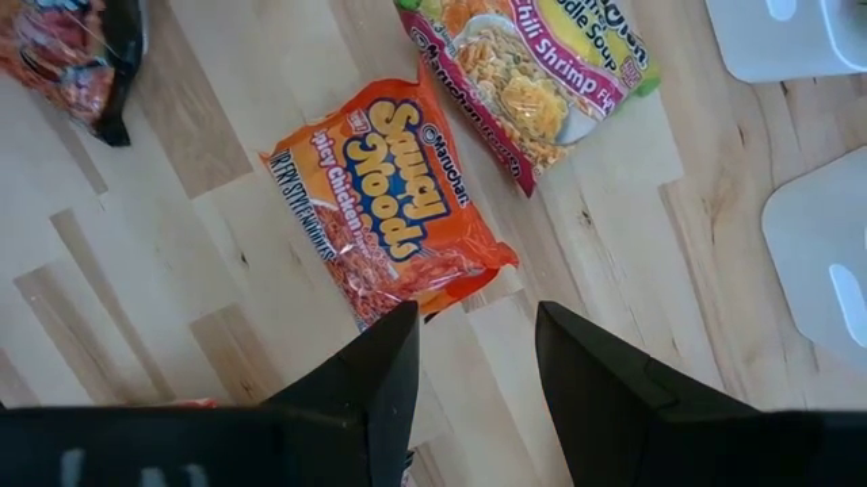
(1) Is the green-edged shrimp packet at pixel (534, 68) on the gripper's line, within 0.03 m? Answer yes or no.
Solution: No
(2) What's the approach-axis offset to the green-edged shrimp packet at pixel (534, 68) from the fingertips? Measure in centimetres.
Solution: Roughly 16.5 cm
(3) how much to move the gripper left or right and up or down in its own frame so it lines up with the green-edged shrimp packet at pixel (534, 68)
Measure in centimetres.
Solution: Right by 4.0 cm and up by 6.3 cm
